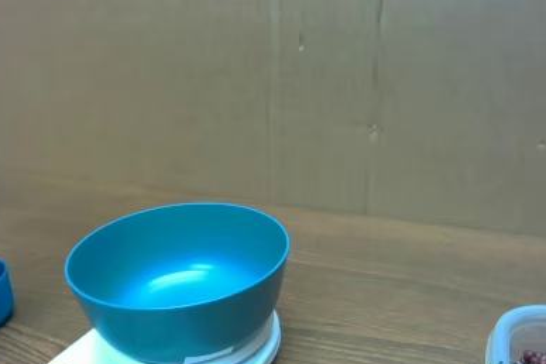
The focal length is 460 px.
The physical width of the bowl at (174, 273) comes out to 5.8 in.
The camera is separated from the bowl at (174, 273) by 16.7 in.
